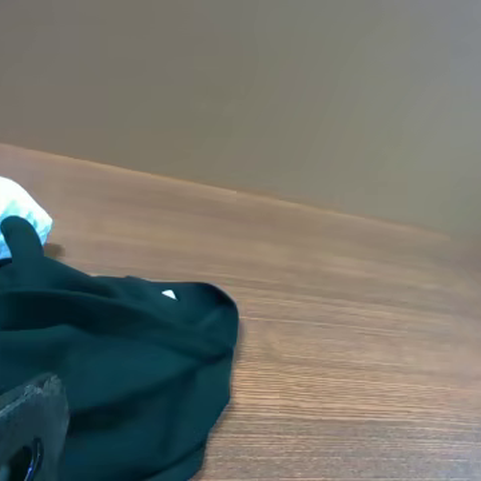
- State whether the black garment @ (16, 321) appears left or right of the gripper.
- left
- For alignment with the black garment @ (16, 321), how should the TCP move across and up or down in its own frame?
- 12.4 centimeters left, 5.2 centimeters down
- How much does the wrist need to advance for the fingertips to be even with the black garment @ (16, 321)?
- 9.6 centimeters
